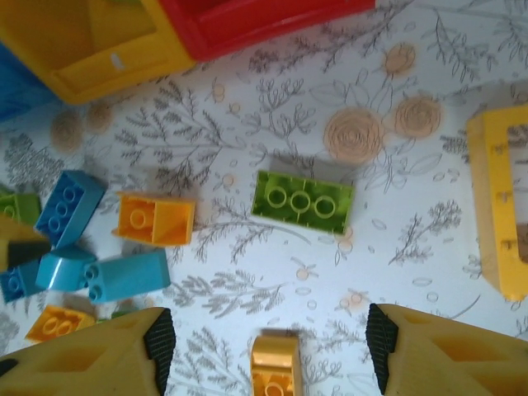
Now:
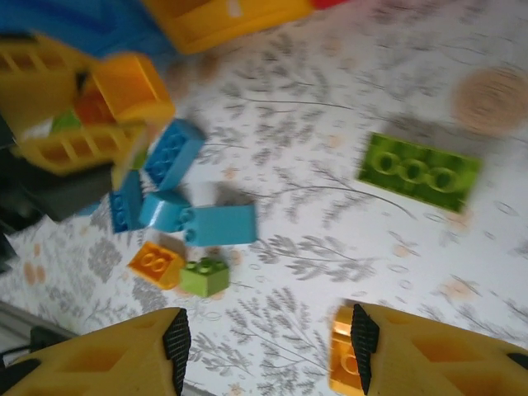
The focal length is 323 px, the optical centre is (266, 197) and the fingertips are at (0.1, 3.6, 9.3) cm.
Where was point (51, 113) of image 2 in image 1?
out of view
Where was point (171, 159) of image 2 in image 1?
[69, 213]
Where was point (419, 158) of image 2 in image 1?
[304, 189]
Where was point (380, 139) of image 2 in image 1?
[267, 176]
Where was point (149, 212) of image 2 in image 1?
[47, 273]
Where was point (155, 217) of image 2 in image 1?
[55, 277]
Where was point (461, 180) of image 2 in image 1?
[341, 205]
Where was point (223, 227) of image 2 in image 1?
[134, 276]
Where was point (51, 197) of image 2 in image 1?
out of view
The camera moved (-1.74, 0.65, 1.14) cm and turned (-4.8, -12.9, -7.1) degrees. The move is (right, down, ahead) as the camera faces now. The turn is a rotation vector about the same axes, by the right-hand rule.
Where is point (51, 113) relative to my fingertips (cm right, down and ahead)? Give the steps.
Match in image 1: out of view, so can't triangulate
Depth ≈ 18.1 cm
Right of the camera ≈ -12.2 cm
Down from the camera ≈ -4.8 cm
Offset = (right, down, depth) − fingertips = (-12.2, -4.8, 18.1) − (0.1, 3.6, 9.3) = (-12.3, -8.4, 8.8) cm
Would the fingertips close on that exact spot? no
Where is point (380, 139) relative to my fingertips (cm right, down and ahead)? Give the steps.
Match in image 1: (267, 176)
Lens distortion: small
With the camera's turn undone = (267, 176) rotated by (4.8, 12.9, 7.1) degrees = (346, 153)
Disparity in x = 346 − 380 = -34 px
Pixels from centre = 346 − 266 = 80 px
Depth = (focal length × move right − pixels from centre × move ahead) ÷ disparity = (323 × (-1.74) − 80 × 1.14) ÷ (-34) = (-562.02 − 91.2) ÷ (-34) = -653.22 ÷ (-34) = 19.2 cm
Right of the camera = (x − centre x) × depth ÷ focal length = (380 − 266) × 19.2 ÷ 323 = 6.8 cm
Down from the camera = (y − centre y) × depth ÷ focal length = (139 − 197) × 19.2 ÷ 323 = -3.4 cm
Offset = (right, down, depth) − fingertips = (6.8, -3.4, 19.2) − (0.1, 3.6, 9.3) = (6.7, -7.0, 9.9) cm
Would the fingertips close on that exact spot? no
